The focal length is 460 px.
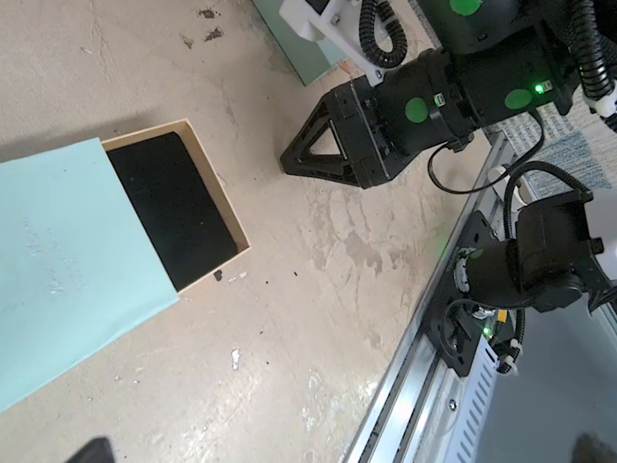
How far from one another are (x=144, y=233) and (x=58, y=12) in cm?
15.1

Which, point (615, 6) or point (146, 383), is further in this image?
point (146, 383)

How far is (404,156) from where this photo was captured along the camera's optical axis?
315 millimetres

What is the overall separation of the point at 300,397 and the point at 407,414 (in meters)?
0.115

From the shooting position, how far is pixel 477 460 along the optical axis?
16.80 inches

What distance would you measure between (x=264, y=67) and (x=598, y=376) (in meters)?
0.612

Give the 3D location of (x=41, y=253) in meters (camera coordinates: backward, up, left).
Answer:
(-0.212, -0.008, 0.113)

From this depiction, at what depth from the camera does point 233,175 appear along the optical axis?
336mm

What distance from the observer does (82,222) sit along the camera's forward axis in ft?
0.738

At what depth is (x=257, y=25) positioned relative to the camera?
1.300 feet

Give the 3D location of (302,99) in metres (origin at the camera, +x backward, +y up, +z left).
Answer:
(-0.408, 0.112, 0.004)

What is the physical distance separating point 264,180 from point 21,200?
17.2 centimetres

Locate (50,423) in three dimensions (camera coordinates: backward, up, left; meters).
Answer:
(-0.234, -0.082, 0.118)

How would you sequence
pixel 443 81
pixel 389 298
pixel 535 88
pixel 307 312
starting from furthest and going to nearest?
pixel 389 298 → pixel 307 312 → pixel 443 81 → pixel 535 88

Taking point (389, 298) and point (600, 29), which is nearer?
point (600, 29)

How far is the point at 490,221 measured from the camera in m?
0.569

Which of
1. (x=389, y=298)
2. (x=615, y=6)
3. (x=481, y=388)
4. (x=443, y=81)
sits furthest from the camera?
(x=481, y=388)

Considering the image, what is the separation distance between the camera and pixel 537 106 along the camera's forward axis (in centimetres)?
25.5

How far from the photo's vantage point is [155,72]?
12.60 inches

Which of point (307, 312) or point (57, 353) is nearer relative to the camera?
point (57, 353)

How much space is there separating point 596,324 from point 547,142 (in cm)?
27.6

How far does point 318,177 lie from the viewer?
35.8cm

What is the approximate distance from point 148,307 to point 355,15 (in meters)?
0.210
